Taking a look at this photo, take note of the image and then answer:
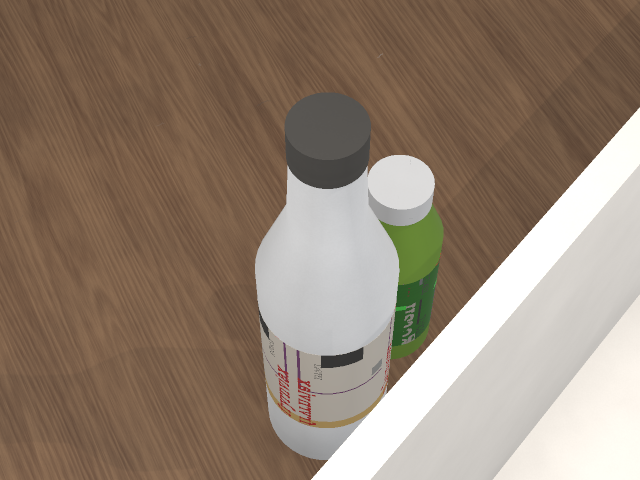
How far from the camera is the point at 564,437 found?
57.9 cm

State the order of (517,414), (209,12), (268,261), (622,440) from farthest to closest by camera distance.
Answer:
(209,12), (622,440), (517,414), (268,261)

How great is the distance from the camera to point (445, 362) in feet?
1.183

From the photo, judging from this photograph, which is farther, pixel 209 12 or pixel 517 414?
pixel 209 12

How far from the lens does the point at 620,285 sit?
0.541 metres

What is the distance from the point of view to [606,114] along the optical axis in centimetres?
69.6

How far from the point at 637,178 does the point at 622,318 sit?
216mm

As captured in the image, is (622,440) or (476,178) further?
(476,178)

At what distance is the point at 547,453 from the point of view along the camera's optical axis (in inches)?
22.61

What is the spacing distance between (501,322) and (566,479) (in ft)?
0.748

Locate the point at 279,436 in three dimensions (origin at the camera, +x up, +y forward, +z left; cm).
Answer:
(-9.9, 58.1, 2.1)

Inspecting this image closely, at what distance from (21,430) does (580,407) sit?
286 millimetres

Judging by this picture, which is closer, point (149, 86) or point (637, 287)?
point (637, 287)

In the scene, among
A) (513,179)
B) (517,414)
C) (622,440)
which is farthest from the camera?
(513,179)

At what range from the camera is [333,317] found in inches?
17.96

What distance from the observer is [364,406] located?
53.5 cm

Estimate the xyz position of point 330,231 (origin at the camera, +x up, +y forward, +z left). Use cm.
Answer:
(0.3, 42.6, -0.4)

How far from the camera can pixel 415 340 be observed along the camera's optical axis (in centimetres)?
59.8

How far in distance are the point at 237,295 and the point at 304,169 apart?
9.42 inches

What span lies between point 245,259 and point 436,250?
14.3cm

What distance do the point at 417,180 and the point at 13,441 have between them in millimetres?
248

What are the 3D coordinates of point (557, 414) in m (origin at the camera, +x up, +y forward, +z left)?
(-0.089, 0.586, -0.121)

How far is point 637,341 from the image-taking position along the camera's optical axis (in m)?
0.608
